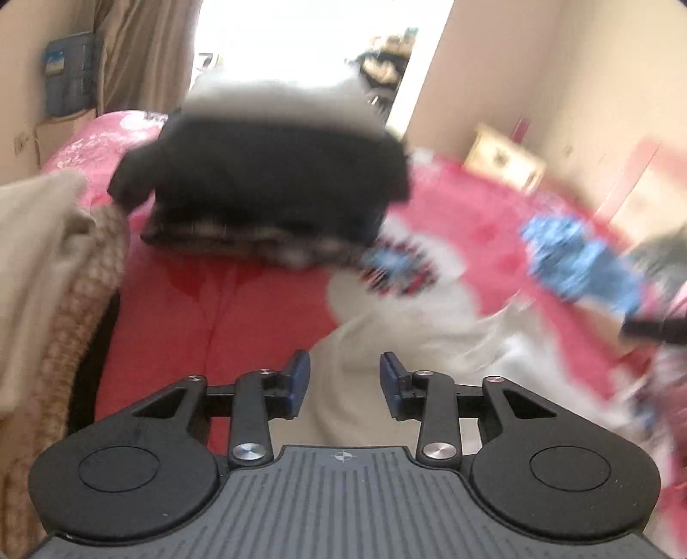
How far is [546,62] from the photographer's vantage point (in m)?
1.301

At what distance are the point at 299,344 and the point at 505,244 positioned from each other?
1.478 feet

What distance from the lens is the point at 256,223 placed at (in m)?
0.294

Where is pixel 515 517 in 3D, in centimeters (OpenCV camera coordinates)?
(3.0, 4.2, 3.9)

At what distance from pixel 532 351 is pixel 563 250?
1.039 ft

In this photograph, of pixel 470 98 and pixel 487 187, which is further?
pixel 470 98

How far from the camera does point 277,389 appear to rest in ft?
0.316

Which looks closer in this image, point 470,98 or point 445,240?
point 445,240

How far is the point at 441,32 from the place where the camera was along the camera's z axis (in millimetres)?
1204

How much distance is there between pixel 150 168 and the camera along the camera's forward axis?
0.220 metres

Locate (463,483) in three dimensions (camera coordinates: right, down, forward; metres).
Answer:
(0.023, 0.040, 0.051)

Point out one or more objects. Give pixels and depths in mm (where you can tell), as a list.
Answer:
- pale cabinet [502,158]: 1315 mm
- red bedspread [171,326]: 238 mm
- crumpled blue garment [584,262]: 495 mm
- beige knitted garment [51,280]
- bright window [300,38]

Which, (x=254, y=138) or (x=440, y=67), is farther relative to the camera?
(x=440, y=67)

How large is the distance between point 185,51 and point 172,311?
157.0 cm

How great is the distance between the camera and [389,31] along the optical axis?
5.139 feet

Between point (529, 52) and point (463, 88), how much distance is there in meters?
0.559

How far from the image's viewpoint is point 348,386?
0.808 ft

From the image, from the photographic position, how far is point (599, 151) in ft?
3.694
